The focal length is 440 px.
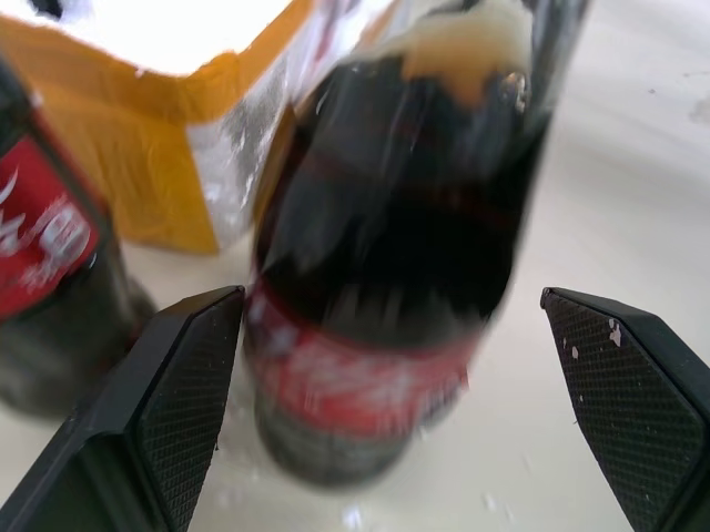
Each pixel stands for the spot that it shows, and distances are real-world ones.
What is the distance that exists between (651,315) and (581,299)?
14mm

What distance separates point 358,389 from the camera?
85mm

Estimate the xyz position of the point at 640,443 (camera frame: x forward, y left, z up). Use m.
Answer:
(0.069, -0.046, -0.028)

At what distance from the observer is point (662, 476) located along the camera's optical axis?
0.211ft

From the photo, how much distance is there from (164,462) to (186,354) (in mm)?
16

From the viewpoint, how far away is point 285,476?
0.143 meters

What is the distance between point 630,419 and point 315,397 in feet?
0.186

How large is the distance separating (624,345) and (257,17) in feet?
0.467

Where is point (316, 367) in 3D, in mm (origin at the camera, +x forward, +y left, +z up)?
(84, 7, -19)

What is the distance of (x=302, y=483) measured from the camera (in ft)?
0.469

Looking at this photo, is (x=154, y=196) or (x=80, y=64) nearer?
(x=80, y=64)

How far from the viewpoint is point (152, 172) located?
0.482ft

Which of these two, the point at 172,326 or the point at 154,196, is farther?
the point at 154,196

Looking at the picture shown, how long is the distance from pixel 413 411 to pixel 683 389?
0.049m

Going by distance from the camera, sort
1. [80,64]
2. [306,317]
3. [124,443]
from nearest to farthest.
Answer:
[124,443], [306,317], [80,64]

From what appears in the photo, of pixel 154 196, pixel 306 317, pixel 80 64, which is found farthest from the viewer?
pixel 154 196

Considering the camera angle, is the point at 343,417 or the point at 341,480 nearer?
the point at 343,417

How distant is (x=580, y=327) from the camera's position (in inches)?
3.46

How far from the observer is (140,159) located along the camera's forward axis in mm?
142

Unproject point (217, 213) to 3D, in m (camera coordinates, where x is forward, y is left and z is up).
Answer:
(0.169, 0.053, 0.021)

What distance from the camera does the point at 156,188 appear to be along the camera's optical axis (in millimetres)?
155

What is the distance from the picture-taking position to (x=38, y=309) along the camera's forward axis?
9.6cm

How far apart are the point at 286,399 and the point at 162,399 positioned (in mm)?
37
